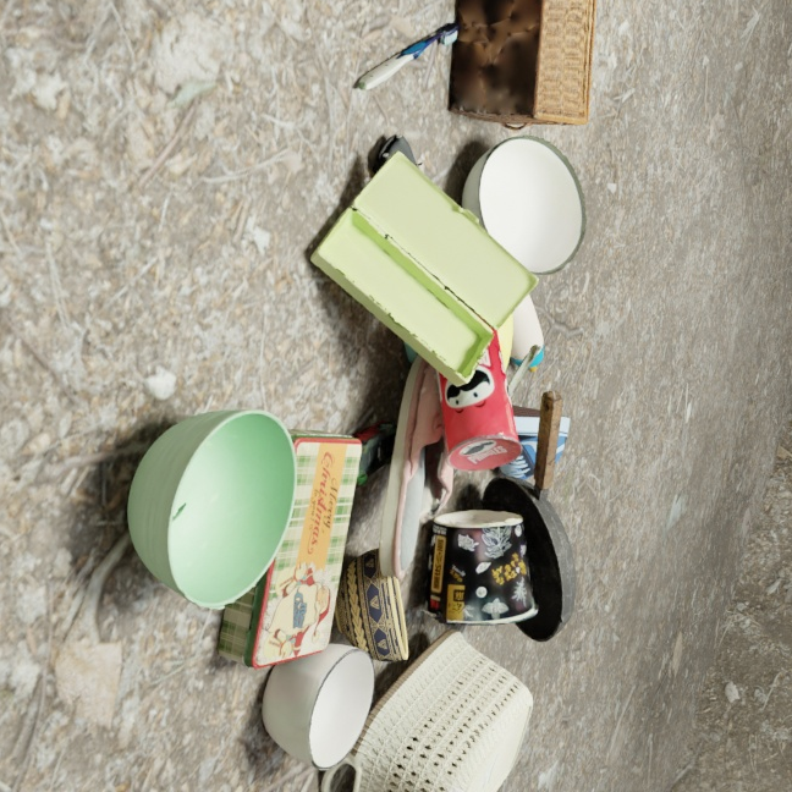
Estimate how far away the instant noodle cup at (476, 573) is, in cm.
129.4
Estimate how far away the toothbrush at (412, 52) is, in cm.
107.2
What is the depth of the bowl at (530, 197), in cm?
123.9
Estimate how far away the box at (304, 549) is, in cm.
99.9
